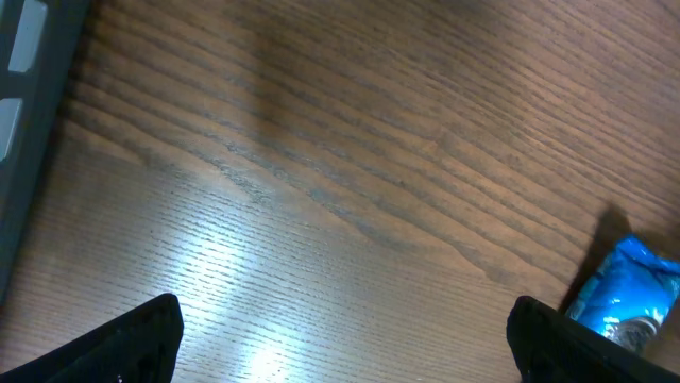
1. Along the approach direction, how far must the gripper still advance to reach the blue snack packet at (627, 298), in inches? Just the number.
3.8
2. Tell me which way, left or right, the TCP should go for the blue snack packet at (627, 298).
right
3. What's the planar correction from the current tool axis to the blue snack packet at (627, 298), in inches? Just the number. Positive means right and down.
7.2, 3.4
